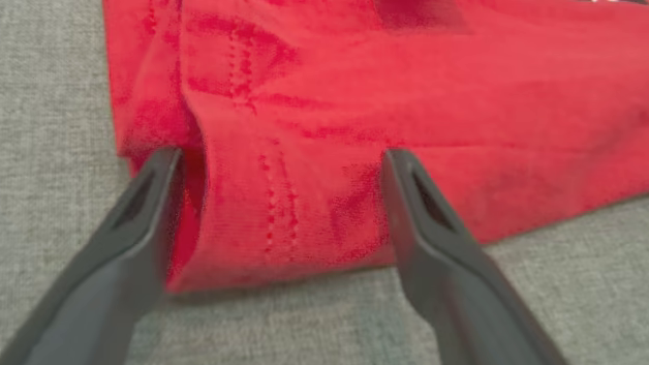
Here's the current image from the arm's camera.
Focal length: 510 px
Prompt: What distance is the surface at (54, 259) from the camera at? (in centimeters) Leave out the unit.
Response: 9.3

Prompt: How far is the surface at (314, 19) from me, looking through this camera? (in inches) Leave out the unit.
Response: 5.3

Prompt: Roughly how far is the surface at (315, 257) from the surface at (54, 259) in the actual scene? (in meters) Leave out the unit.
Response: 0.051

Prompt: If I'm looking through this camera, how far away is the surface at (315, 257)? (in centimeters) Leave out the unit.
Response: 10.2

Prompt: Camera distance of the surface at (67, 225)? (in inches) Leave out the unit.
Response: 3.8

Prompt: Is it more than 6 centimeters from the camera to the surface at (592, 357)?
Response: yes

